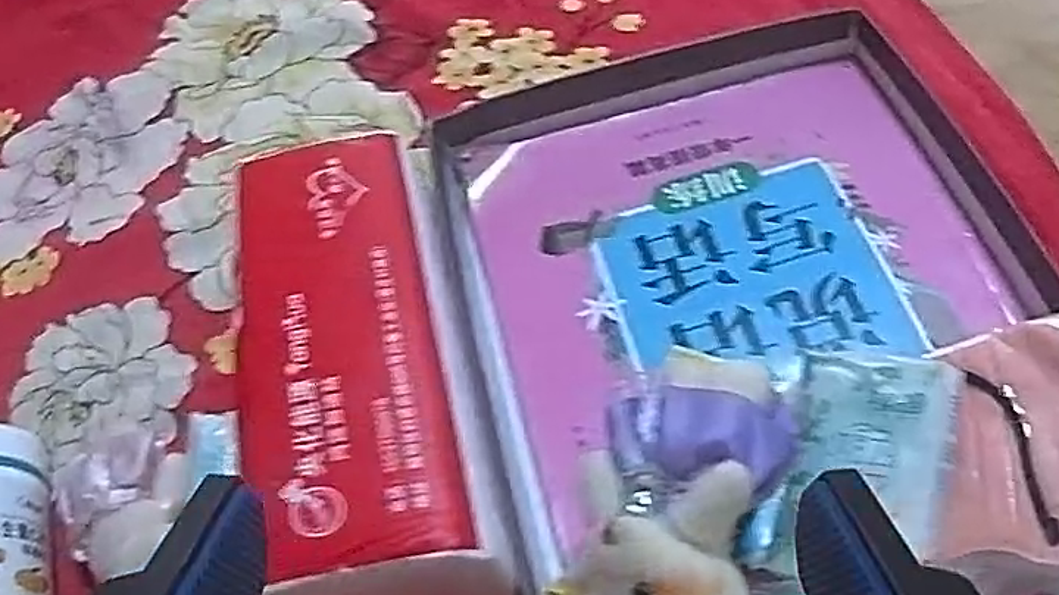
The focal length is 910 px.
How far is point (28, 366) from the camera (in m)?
0.403
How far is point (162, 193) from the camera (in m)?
0.468
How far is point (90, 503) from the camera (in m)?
0.316
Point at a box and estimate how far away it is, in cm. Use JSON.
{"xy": [387, 550], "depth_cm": 24.1}
